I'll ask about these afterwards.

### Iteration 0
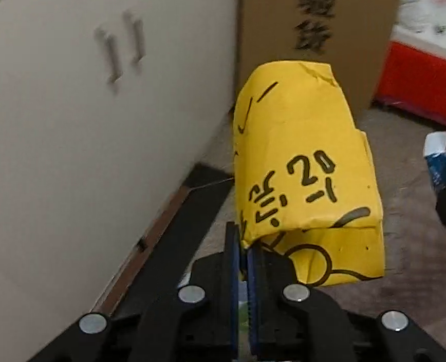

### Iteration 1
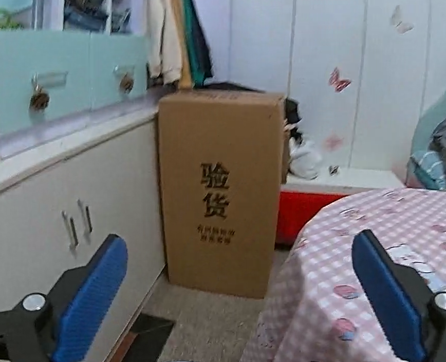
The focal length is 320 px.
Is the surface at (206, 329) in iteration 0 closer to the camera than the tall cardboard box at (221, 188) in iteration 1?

yes

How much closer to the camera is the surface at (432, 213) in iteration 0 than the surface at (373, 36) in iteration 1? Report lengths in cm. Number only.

116

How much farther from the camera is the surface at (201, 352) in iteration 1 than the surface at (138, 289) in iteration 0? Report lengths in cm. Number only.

22

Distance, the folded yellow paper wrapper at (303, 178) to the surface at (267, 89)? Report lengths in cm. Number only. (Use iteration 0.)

5

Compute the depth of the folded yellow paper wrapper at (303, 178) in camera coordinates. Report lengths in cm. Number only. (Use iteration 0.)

10

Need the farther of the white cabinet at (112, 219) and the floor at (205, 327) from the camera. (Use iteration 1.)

floor

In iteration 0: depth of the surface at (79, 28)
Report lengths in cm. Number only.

38

